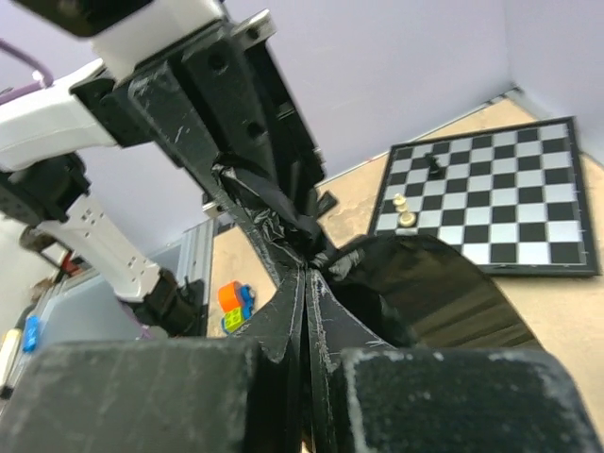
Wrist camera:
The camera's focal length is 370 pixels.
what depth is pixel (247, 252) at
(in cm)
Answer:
approx. 78.6 cm
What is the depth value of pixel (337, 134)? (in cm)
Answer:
approx. 81.7 cm
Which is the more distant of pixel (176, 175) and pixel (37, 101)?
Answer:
pixel (176, 175)
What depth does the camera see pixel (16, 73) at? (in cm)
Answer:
approx. 63.6 cm
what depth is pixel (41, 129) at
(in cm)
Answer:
approx. 33.1 cm
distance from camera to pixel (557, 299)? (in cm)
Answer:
approx. 45.4 cm
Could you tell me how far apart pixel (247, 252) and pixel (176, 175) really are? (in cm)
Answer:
approx. 24.5 cm
